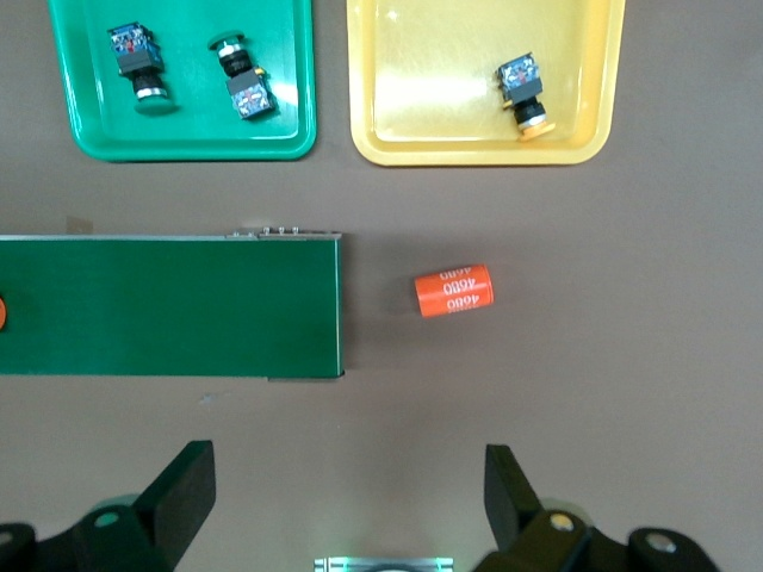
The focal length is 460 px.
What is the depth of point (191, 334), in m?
0.483
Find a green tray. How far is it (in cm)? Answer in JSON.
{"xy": [205, 130], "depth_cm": 49.6}
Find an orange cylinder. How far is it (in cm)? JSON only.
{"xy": [461, 288], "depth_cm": 50.4}
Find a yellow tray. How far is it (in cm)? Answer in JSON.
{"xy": [425, 56], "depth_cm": 47.5}
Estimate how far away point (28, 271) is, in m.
0.465
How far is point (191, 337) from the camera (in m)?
0.485
